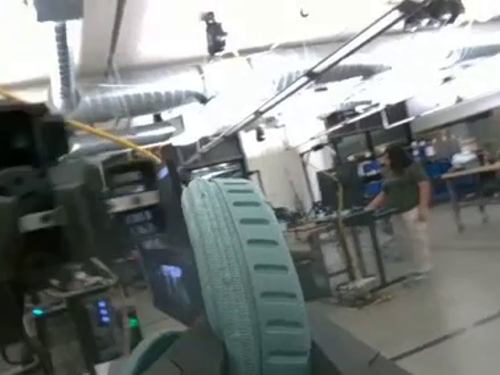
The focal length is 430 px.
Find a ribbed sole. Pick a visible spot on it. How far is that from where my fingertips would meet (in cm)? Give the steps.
Where the fingertips would meet: at (260, 313), depth ≈ 10.9 cm
Ribbed sole: at (254, 312), depth ≈ 8.1 cm
Ahead = object depth - fingertip depth = 8.1 - 10.9 = -2.8 cm
Right of the fingertips ≈ -0.4 cm
Down from the fingertips ≈ -0.5 cm
Straight-line distance = √(ahead² + right² + down²) = √((-2.8)² + (-0.4)² + (-0.5)²) = 2.9 cm
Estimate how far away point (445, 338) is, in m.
3.249
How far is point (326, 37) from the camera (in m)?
4.840
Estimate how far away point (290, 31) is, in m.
4.489
